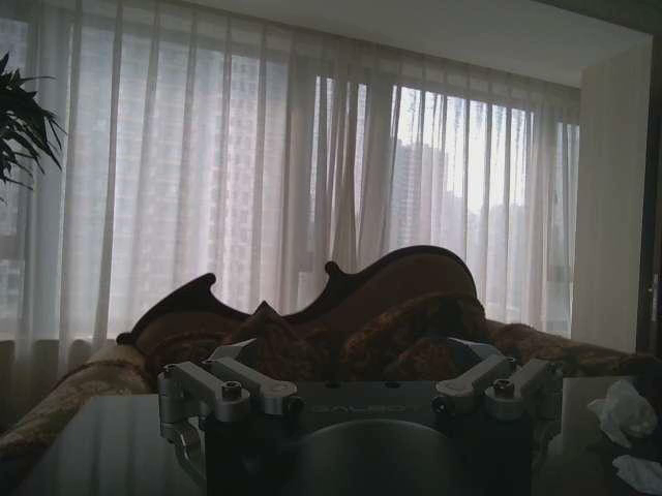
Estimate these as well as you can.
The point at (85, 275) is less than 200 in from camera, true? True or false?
True
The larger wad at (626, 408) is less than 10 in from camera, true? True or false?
False
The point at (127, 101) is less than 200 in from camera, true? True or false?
True
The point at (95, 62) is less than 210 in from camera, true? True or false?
True
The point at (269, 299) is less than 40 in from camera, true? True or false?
False
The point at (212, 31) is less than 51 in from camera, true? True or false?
False
